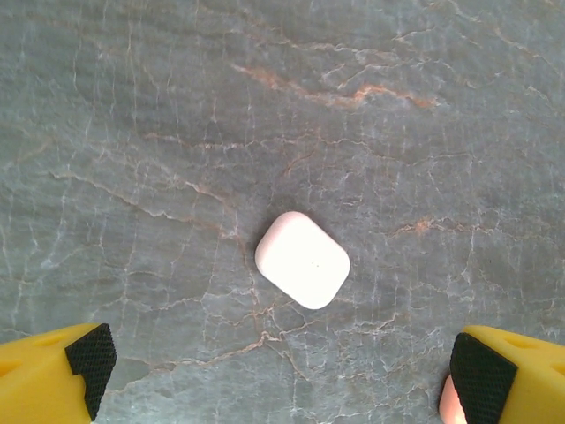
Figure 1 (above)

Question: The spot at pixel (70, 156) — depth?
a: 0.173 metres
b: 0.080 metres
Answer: a

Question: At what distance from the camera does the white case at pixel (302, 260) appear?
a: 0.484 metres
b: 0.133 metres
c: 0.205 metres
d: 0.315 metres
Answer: c

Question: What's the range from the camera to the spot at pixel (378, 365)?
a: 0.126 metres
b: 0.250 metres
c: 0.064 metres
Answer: b

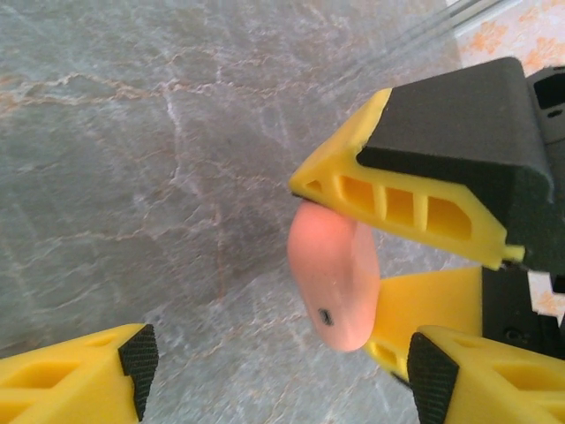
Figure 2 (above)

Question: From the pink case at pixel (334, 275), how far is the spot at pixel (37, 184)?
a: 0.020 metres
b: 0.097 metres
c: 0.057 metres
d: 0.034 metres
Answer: b

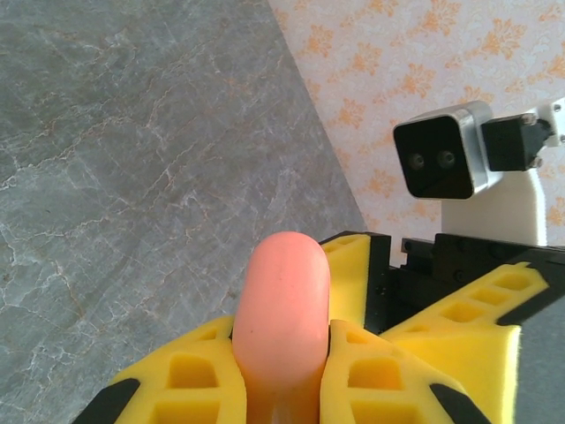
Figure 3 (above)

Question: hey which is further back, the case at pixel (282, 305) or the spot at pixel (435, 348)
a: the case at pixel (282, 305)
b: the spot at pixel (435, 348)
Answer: b

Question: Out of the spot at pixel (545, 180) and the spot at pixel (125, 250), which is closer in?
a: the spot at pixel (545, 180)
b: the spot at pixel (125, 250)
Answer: b

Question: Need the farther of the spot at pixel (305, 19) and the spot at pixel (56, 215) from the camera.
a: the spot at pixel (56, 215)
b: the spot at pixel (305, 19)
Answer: b

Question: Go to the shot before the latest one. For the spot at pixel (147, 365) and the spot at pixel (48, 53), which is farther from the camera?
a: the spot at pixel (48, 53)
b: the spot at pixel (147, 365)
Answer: a

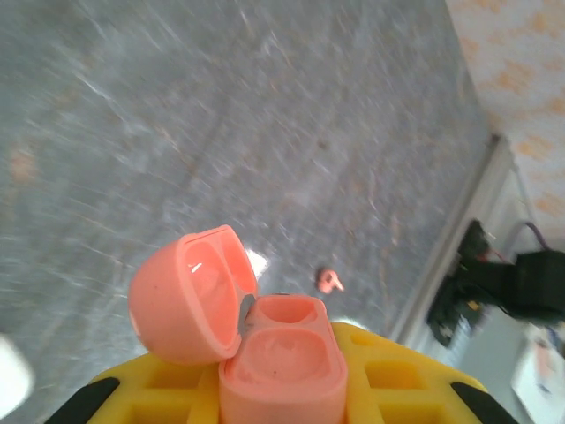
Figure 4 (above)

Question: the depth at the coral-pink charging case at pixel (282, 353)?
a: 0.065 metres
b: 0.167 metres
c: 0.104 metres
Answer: a

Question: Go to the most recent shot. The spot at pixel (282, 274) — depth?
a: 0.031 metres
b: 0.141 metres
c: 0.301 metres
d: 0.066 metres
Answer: c

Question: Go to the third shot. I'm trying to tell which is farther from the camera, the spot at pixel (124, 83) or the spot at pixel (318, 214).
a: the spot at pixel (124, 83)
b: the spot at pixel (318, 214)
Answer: b

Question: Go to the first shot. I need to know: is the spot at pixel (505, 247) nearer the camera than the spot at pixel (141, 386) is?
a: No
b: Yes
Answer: a

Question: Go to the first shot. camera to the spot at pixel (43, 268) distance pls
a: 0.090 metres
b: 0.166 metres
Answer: b

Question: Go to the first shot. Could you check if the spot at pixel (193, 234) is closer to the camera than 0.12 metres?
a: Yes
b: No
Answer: b

